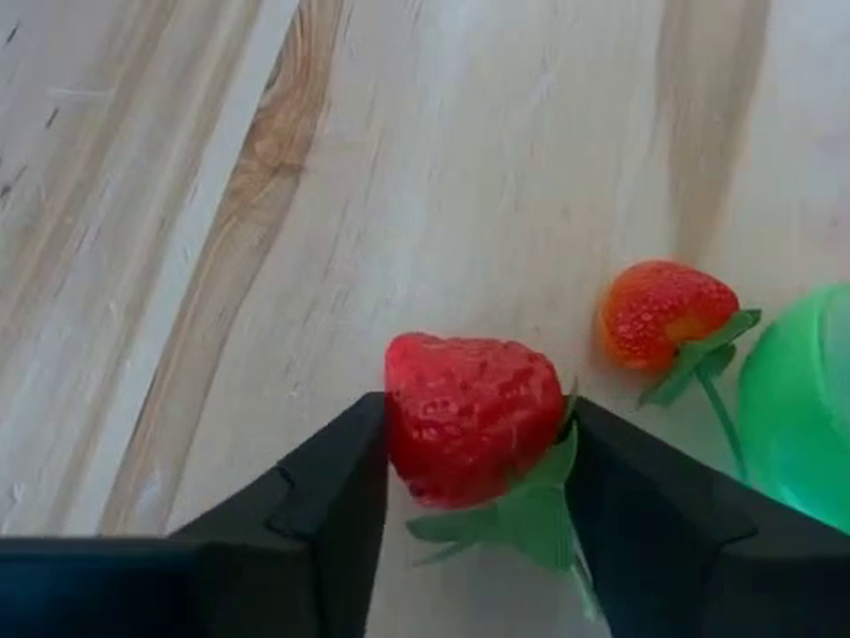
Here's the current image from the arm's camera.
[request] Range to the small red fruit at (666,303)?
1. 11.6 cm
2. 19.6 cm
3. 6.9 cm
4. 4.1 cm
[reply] 1.
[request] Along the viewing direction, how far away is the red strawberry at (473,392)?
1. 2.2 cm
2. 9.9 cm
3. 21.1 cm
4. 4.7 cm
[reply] 2.
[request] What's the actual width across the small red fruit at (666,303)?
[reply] 2.6 cm
